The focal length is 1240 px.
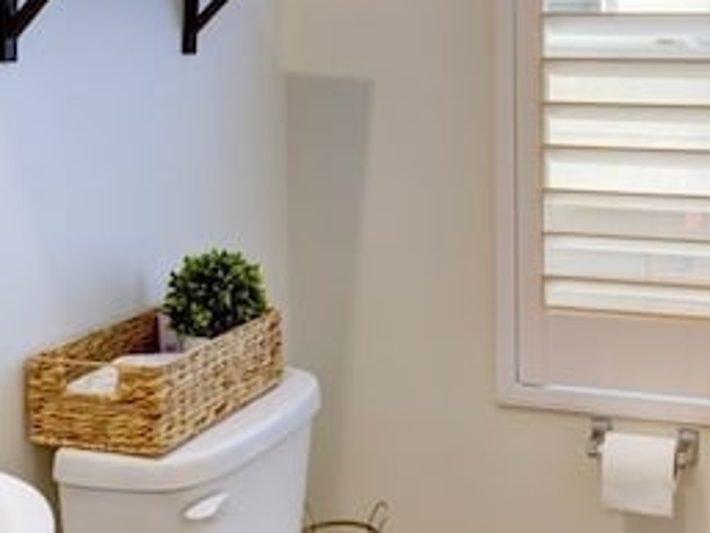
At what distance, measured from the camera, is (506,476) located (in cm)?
225

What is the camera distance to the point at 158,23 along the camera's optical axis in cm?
194

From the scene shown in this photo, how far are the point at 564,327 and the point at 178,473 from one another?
81 centimetres

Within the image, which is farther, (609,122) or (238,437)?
(609,122)

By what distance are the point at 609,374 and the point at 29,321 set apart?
38.2 inches

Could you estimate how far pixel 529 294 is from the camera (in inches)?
85.3

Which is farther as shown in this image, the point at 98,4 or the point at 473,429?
the point at 473,429

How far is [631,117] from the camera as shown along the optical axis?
6.70ft

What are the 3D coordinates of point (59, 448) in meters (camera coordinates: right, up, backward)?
(-0.38, -0.23, -1.68)

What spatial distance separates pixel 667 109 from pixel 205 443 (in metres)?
0.93

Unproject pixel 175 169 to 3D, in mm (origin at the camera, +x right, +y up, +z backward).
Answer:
(-279, 155, -1998)

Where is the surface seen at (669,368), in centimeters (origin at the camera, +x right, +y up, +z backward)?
(54, -18, -208)

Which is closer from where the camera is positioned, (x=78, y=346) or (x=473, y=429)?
(x=78, y=346)

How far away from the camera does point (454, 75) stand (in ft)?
7.19

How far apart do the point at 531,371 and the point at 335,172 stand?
52 cm

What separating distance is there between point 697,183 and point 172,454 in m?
0.96

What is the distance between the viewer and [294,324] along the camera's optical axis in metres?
2.39

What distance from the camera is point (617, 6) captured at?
6.66ft

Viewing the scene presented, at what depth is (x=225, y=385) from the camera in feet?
5.69

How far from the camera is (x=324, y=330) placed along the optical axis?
2367 millimetres

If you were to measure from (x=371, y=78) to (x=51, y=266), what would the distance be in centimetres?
75
